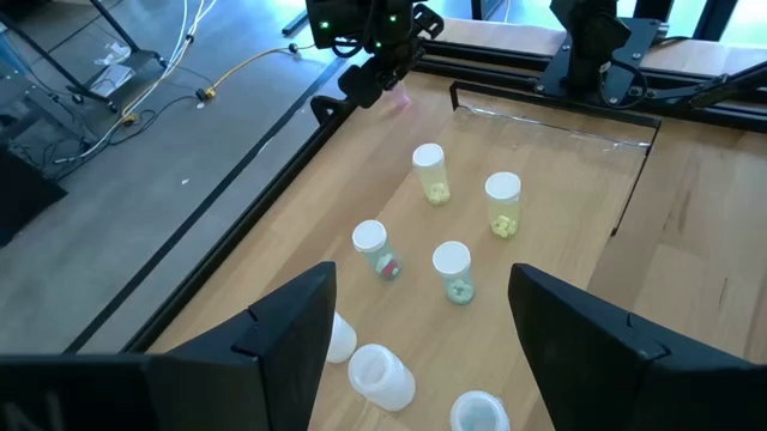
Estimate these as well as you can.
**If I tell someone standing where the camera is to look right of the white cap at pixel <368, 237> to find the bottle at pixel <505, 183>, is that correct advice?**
yes

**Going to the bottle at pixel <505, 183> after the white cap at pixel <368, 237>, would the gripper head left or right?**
right

